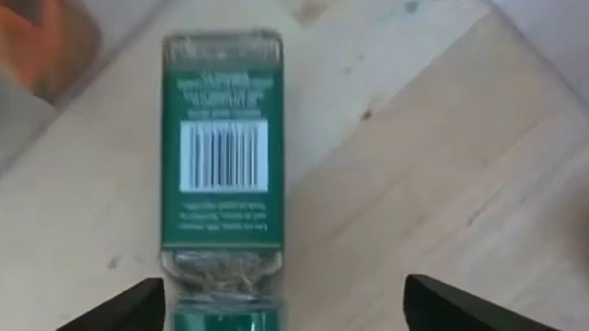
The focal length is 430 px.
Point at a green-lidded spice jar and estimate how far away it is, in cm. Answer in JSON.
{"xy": [221, 65], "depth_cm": 13.4}
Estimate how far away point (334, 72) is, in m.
0.18
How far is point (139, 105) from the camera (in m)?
0.18
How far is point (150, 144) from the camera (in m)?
0.18
